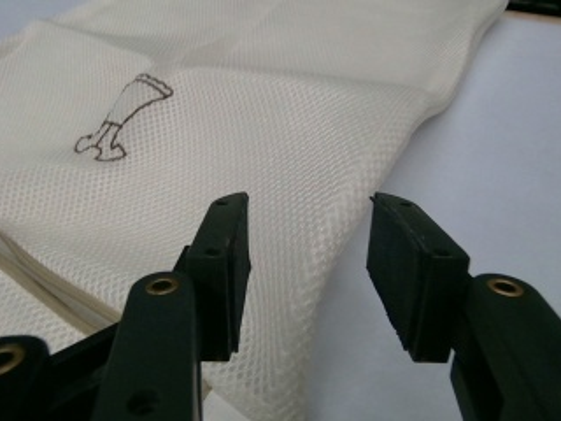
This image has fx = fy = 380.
- the surface at [211, 344] distance to camera: 7.8 cm.
- the surface at [186, 327] distance to camera: 6.1 cm.
- the surface at [181, 41]/the surface at [225, 395] closer to camera: The surface at [225, 395].
- the surface at [204, 346] camera distance: 7.8 cm.
- range to the surface at [134, 20]: 35.8 cm.
